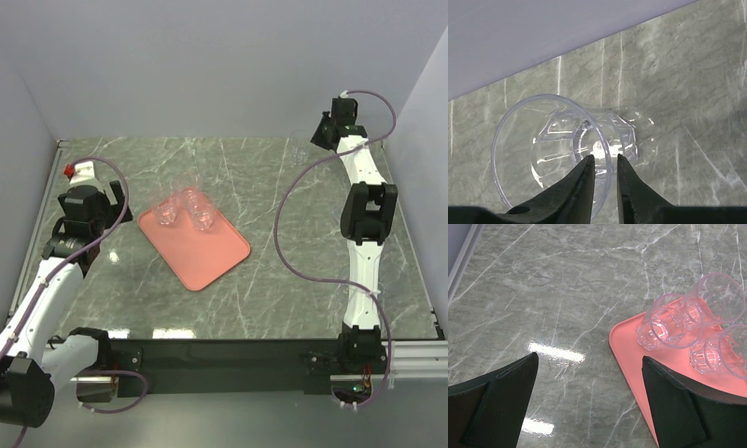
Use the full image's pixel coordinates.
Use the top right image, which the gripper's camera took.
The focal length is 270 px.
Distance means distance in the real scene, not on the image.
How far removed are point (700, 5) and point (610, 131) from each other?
0.124 metres

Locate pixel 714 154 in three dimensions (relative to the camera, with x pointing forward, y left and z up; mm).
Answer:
(200, -91, -33)

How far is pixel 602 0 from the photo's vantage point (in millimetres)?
237

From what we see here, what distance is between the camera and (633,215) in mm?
69

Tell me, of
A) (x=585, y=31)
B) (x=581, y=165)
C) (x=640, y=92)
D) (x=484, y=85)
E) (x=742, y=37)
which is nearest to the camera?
(x=581, y=165)

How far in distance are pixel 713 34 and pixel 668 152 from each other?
99mm

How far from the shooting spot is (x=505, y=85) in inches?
11.19

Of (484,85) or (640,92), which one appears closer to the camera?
(640,92)

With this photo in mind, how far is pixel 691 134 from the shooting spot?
0.208 meters

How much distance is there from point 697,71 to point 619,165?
0.394ft

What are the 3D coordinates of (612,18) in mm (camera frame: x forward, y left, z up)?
(234, -13, 81)

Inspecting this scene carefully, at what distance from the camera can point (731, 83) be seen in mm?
196

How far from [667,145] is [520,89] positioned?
0.515ft

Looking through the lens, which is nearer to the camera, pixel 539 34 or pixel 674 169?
pixel 674 169

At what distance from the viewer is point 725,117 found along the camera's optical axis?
19.8cm

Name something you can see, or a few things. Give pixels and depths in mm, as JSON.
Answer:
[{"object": "back wall", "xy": [529, 24], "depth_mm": 268}]

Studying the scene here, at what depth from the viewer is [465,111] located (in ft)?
1.010

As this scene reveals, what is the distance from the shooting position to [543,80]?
0.264 meters
